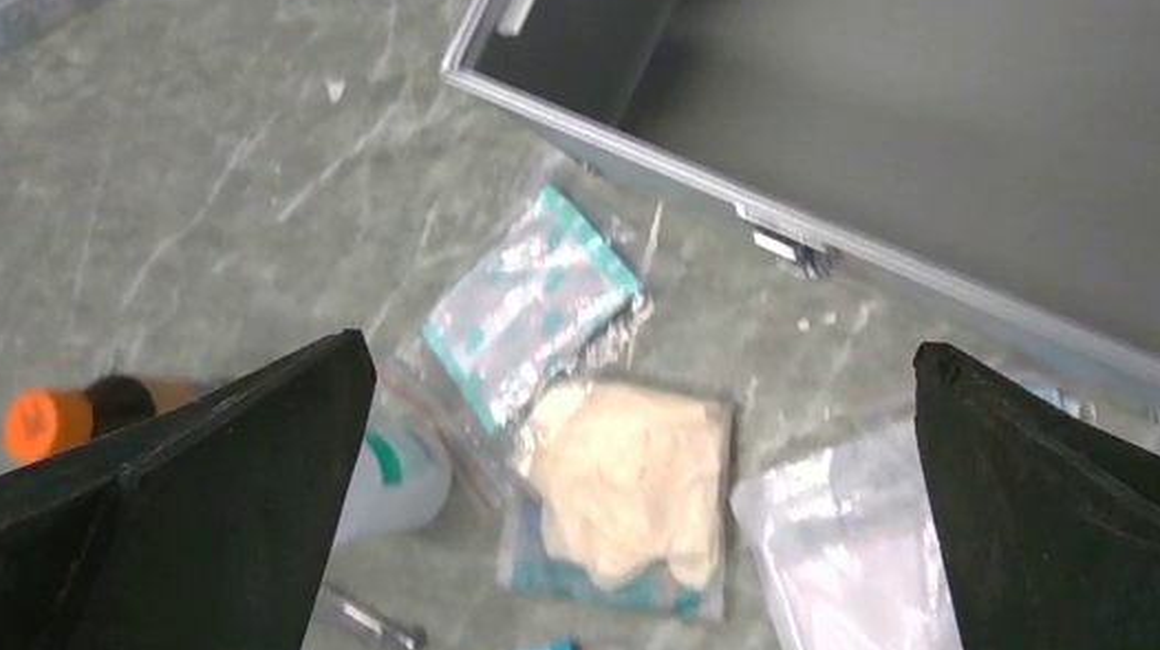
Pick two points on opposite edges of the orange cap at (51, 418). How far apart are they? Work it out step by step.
Actual span: about 3.4 cm
Edges: (2, 435), (90, 406)
Apparent span = sqrt((90 - 2)^2 + (435 - 406)^2) = 93 px
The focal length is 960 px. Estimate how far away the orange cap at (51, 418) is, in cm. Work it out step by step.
Distance = focal length * actual span / apparent span = 960 * 3.4 / 93 = 35.1 cm
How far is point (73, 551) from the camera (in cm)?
7.8
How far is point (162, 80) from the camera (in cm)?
50.7
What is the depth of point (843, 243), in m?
0.256
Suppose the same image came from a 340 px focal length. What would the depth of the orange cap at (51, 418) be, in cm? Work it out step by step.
Distance = focal length * actual span / apparent span = 340 * 3.4 / 93 = 12.4 cm
